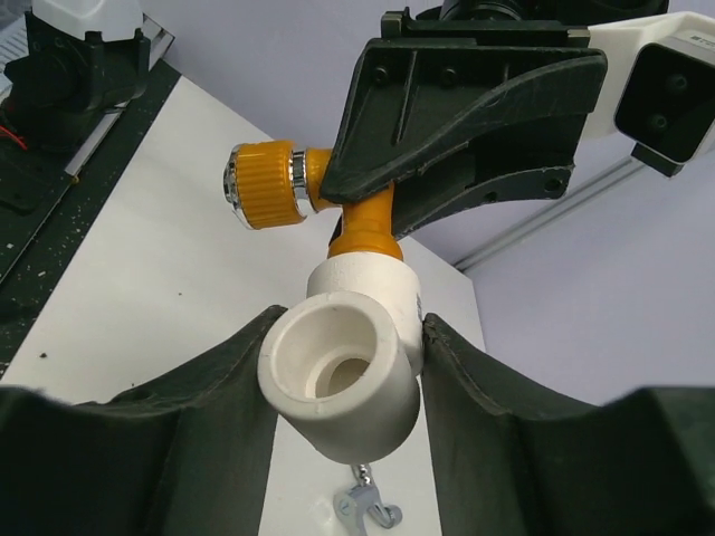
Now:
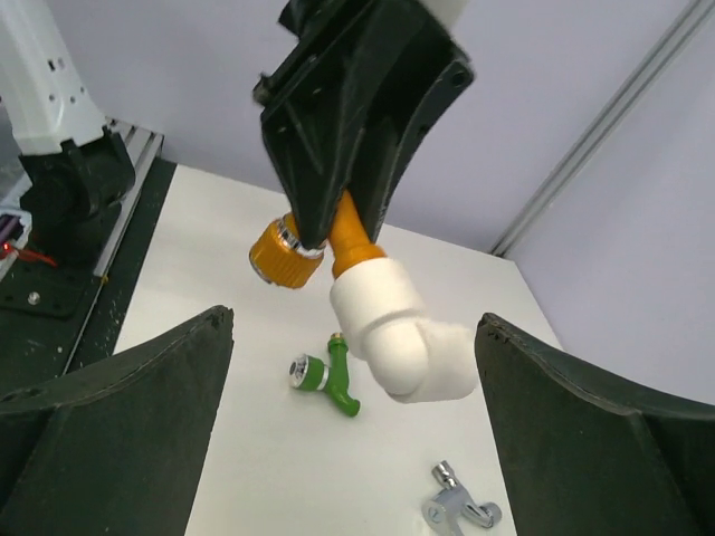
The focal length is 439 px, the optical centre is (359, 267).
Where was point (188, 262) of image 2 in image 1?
[168, 188]
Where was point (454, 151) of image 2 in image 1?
hidden
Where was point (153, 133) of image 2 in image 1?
[163, 30]
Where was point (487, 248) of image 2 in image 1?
[451, 260]
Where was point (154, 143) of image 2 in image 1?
[162, 42]
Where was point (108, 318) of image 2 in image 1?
[69, 224]
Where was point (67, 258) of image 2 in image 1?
[39, 144]
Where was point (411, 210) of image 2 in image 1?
hidden
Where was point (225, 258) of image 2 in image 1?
[207, 195]
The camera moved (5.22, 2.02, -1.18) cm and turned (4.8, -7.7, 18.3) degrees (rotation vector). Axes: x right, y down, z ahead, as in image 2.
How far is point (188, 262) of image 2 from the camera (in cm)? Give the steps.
Same point in image 1: (168, 188)
Lens distortion: small
Corrected for the turn = (168, 188) rotated by (-4.8, 7.7, -18.3) degrees = (226, 279)
Shift in x = 226 - 188 = 38 px
Pixels from centre = 226 - 359 = -133 px
Depth = (focal length * move right - pixels from centre * move ahead) / shift = (439 * 5.22 - (-133) * (-1.18)) / 38 = (2291.58 - 156.94) / 38 = 2134.64 / 38 = 56.2 cm
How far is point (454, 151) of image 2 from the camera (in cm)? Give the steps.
Same point in image 1: hidden, so can't triangulate
Estimated depth ~ 81.3 cm
